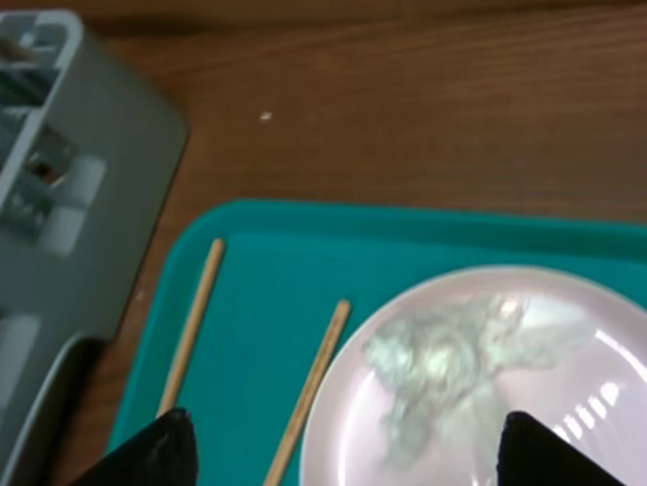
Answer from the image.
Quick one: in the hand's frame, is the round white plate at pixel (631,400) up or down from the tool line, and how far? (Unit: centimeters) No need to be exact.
down 9 cm
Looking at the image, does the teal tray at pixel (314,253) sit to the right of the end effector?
nope
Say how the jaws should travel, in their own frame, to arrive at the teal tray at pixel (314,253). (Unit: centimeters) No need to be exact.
left 2 cm, down 7 cm, forward 21 cm
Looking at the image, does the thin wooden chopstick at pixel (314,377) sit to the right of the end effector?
nope
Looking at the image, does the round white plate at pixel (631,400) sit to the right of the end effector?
yep
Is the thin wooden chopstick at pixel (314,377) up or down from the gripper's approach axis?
down
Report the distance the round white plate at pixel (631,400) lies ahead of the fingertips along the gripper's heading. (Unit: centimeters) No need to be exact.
about 11 cm
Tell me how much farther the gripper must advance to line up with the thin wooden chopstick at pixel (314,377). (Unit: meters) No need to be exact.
about 0.16 m
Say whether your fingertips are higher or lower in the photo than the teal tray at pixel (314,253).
lower
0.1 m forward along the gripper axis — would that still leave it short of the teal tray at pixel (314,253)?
yep
